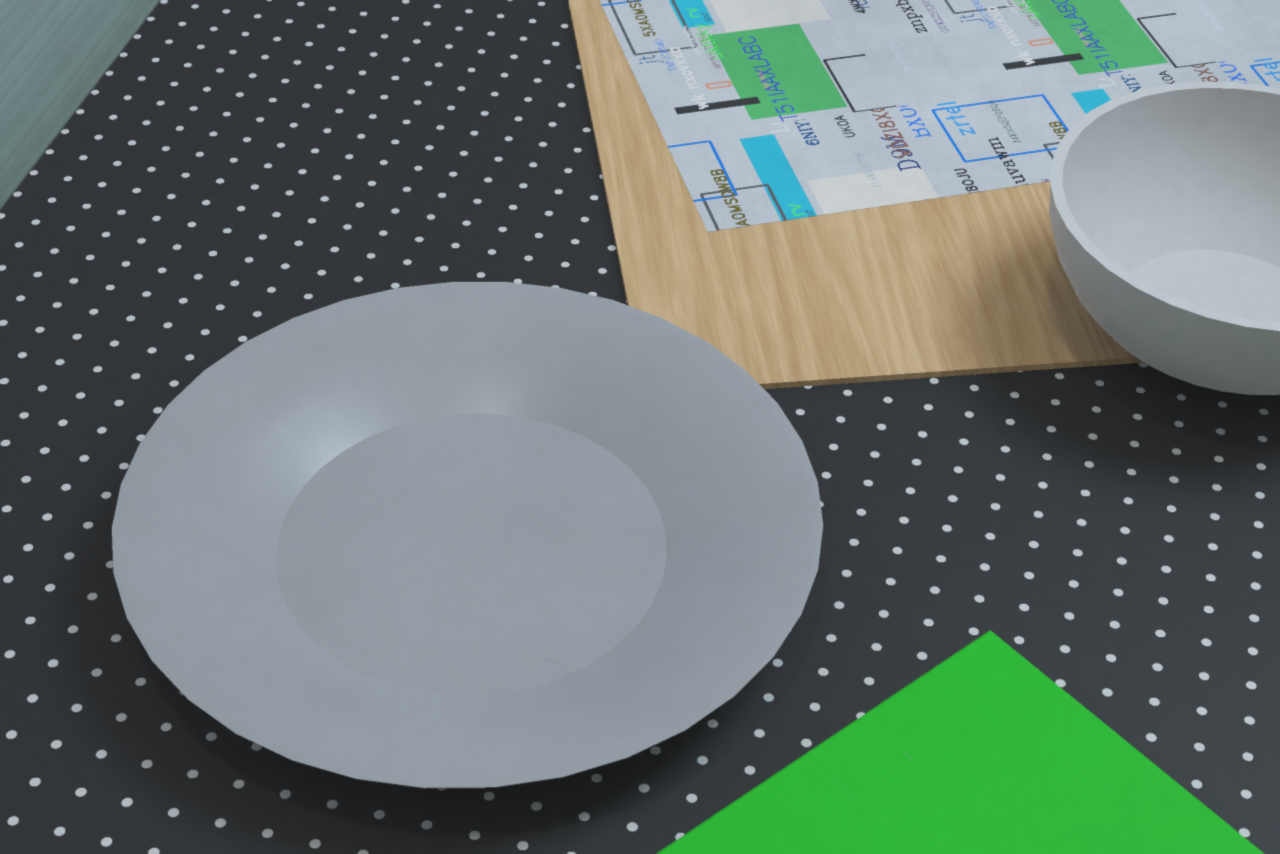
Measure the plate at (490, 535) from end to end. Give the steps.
Actual span: about 15.8 cm
Opposite edges: (112, 535), (821, 535)
Apparent span = 821 - 112 = 709 px
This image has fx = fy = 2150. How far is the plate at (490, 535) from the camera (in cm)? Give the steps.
Depth = focal length * actual span / apparent span = 2150 * 15.8 / 709 = 47.9 cm
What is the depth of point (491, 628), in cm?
47.9
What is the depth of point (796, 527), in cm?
48.7
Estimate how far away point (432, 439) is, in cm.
52.3
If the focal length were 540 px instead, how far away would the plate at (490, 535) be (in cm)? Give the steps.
Depth = focal length * actual span / apparent span = 540 * 15.8 / 709 = 12.0 cm
